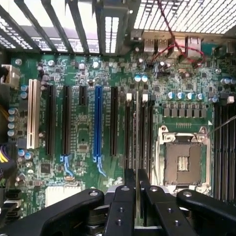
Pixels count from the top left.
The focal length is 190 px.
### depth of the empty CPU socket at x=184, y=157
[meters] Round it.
0.26m.

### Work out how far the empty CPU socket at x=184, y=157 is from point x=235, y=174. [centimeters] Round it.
8cm.

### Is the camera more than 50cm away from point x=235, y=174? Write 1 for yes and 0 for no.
0

